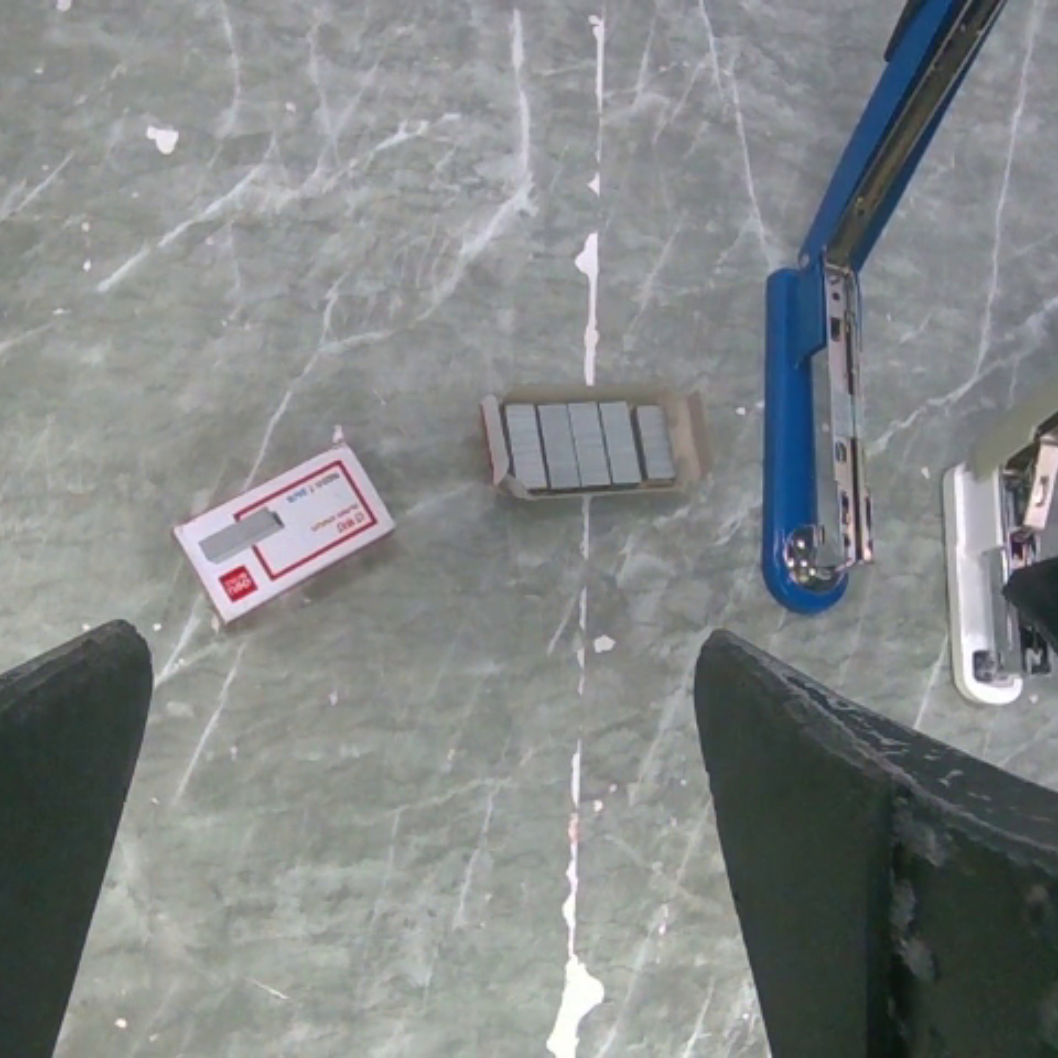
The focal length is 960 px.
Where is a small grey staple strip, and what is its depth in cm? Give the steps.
Pixel: (552, 413)
Endpoints: (551, 406), (566, 489)
Size in pixels = √((566 - 551)² + (489 - 406)²) = 84 px
Real size ≈ 3.4 cm
Distance from the camera = focal length × real size / size in pixels = 960 × 3.4 / 84 = 38.9 cm
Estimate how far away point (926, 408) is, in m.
0.434
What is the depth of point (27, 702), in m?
0.107
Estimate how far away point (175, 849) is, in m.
0.313
